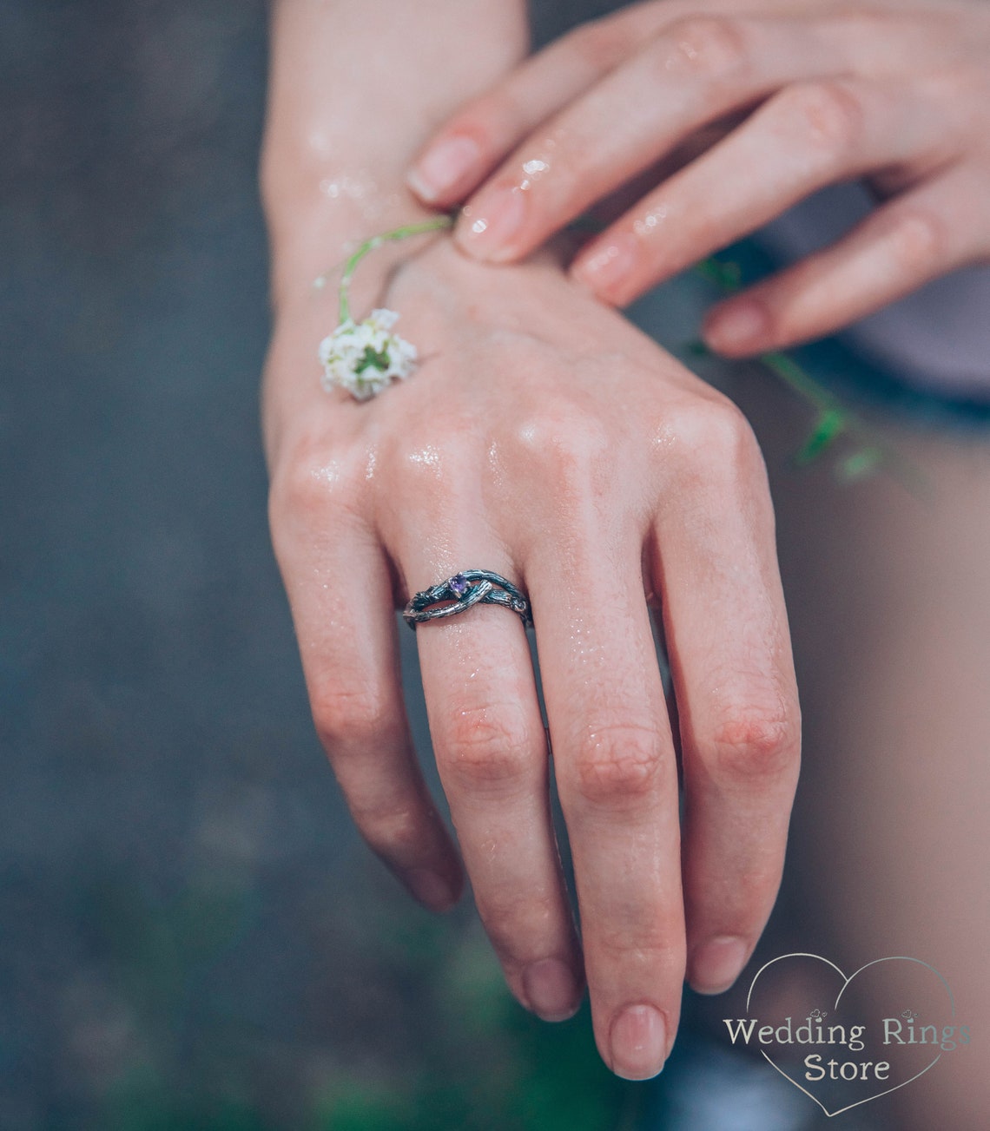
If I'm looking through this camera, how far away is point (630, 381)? Maybe 19.1 cm.
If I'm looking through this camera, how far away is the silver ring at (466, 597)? Maybe 16.9 cm.
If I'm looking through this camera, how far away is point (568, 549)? Maybe 17.1 cm.
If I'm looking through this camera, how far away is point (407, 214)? Maybe 23.6 cm.
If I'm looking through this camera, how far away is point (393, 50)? Maybe 25.2 cm.
